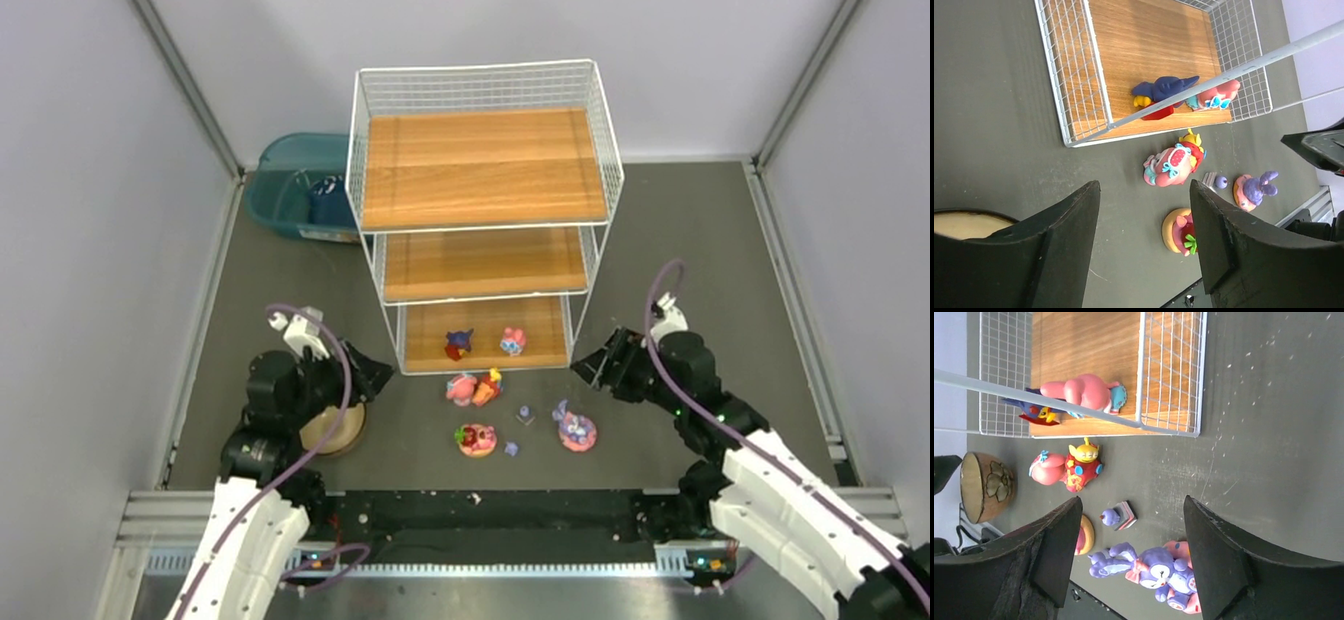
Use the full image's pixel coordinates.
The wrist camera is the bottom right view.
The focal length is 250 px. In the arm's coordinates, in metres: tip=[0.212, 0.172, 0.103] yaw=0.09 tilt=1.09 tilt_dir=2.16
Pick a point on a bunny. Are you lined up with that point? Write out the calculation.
Bunny: at (1152, 569)
Spot straight below the gripper: (1206, 493)
Offset right in the image ≈ -0.022 m
Offset up in the image ≈ -0.058 m
Image right, in the arm's axes = (cos(yaw), sin(yaw)) = (cos(0.09), sin(0.09)) = (0.996, 0.090)
Image up, in the arm's axes = (-sin(yaw), cos(yaw)) = (-0.090, 0.996)
Move = offset right × image right + offset up × image up = -0.022 × (0.996, 0.090) + (-0.058) × (-0.090, 0.996) = (-0.017, -0.060) m
New position = tip + move = (0.212, 0.172) + (-0.017, -0.060) = (0.195, 0.112) m
Length of the move = √((-0.017)² + (-0.060)²) = 0.062 m
Lined up (within 0.02 m)? 0.062 ≥ 0.02, so no
